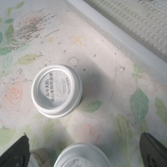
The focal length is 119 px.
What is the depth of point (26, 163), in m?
0.090
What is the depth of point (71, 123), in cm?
21.6
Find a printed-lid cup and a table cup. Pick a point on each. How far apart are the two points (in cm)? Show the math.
Printed-lid cup: pixel (57, 90), depth ≈ 16.6 cm
Table cup: pixel (82, 160), depth ≈ 13.0 cm
Offset across the image ≈ 7.4 cm
Depth offset = 16.6 − 13.0 = 3.6 cm
Distance = √(offset across the image² + depth offset²) = √(7.4² + 3.6²) = 8.2 cm
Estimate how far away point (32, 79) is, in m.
0.259
